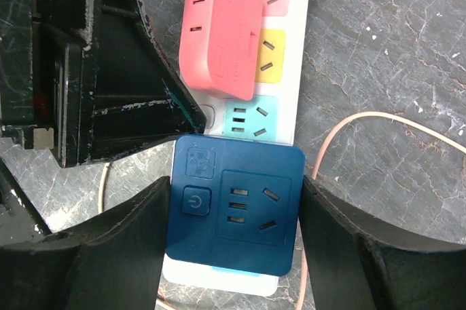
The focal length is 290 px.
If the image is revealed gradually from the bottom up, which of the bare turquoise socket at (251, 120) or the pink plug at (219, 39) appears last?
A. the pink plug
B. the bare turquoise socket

A

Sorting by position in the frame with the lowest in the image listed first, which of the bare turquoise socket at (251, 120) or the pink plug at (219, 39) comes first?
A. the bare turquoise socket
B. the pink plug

A

